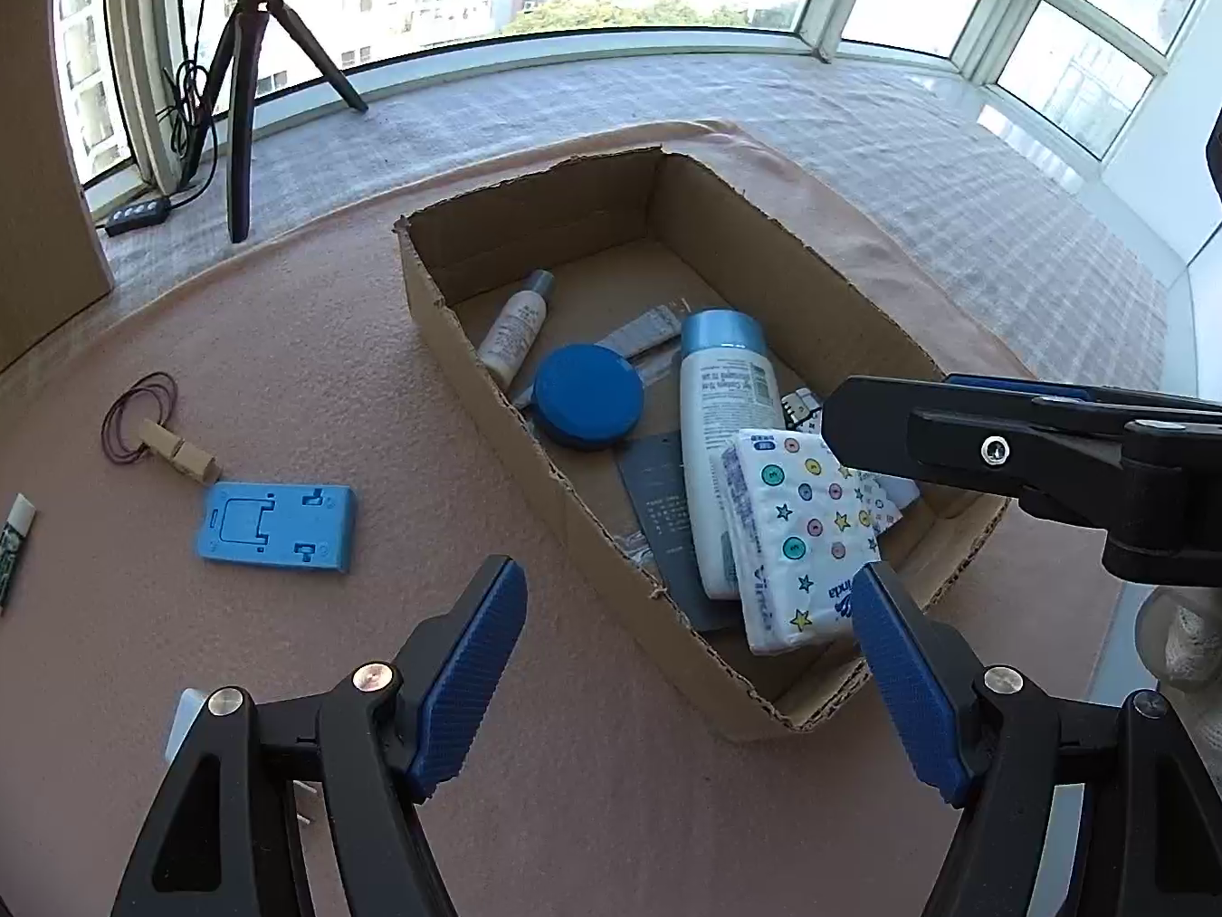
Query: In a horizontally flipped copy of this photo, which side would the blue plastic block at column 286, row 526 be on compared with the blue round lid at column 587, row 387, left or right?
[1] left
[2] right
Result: 2
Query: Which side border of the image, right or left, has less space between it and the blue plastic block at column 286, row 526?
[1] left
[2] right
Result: 1
